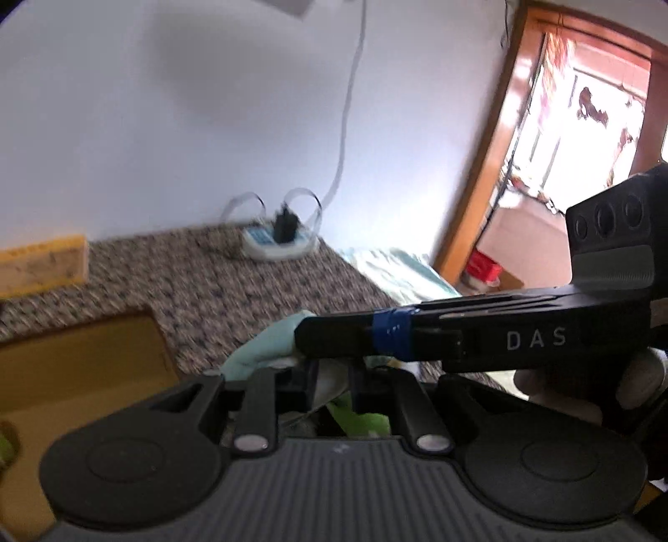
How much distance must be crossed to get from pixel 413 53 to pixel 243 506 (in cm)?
114.4

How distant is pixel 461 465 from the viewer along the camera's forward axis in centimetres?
5.2

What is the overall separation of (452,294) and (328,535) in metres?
1.05

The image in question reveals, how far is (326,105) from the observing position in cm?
77.0

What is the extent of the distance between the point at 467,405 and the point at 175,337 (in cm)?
44.4

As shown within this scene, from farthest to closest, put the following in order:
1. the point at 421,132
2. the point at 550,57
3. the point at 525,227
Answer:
the point at 525,227 → the point at 550,57 → the point at 421,132

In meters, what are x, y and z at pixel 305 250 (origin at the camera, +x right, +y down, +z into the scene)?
(-0.090, -0.063, 0.725)

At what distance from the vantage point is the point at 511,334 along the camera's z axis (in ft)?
0.28

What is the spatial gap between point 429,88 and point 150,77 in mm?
923

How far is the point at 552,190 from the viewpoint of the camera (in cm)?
211.1

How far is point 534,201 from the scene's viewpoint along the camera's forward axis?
215.1 cm

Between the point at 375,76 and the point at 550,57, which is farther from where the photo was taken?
the point at 550,57

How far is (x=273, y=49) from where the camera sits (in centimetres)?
58.1

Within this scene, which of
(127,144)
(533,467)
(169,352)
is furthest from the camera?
(127,144)

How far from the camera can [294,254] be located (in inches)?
27.85

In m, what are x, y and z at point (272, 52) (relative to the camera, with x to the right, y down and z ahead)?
(-0.172, -0.537, 0.586)

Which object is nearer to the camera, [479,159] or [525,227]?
[479,159]

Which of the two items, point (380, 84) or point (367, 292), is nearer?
point (367, 292)

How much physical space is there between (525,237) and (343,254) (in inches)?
77.32

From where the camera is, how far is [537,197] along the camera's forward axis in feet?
6.85

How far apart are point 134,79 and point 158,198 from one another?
0.960ft

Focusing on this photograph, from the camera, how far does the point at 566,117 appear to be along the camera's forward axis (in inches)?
70.35

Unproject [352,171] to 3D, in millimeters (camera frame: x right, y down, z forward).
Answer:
(28, -343, 970)
